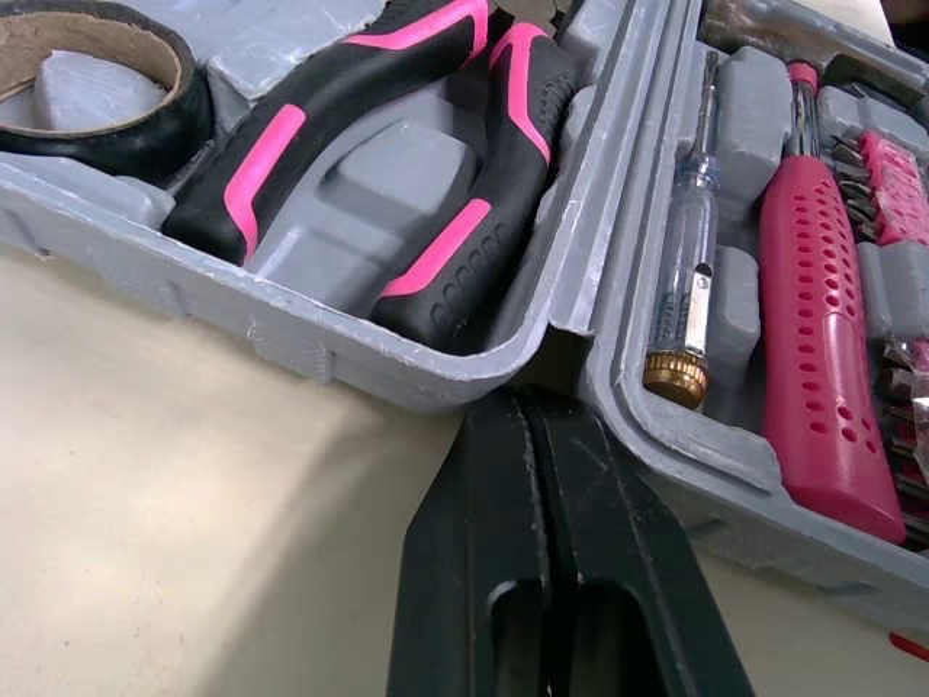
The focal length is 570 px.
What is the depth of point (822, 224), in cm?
12.3
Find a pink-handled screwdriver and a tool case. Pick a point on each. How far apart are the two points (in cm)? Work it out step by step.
Pink-handled screwdriver: pixel (820, 336), depth: about 10.3 cm
Tool case: pixel (336, 357), depth: about 8.1 cm
Gap across the image: about 8.2 cm
Depth gap = 10.3 - 8.1 = 2.2 cm
Straight-line distance = sqrt(gap across the image^2 + depth gap^2) = sqrt(8.2^2 + 2.2^2) = 8.5 cm
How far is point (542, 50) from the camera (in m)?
0.125
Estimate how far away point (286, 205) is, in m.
0.100
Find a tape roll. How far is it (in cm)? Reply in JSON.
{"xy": [118, 148], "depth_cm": 8.6}
